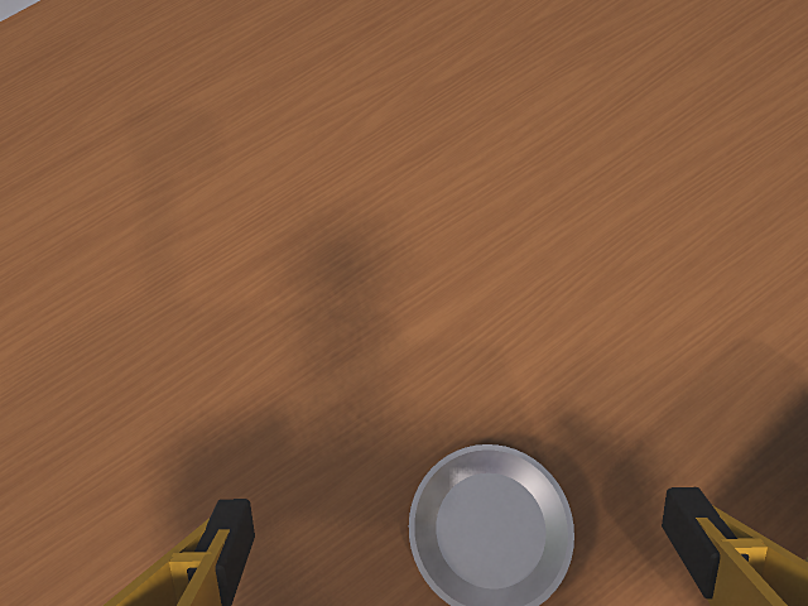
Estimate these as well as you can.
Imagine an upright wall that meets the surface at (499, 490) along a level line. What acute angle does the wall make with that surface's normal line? Around 0°.
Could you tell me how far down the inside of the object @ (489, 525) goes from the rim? Around 6mm.
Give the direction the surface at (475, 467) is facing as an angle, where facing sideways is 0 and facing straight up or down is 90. Around 49°.
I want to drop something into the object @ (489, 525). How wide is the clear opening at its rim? Around 47mm.
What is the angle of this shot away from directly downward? Around 30°.
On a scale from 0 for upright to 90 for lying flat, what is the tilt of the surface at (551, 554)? Around 48°.
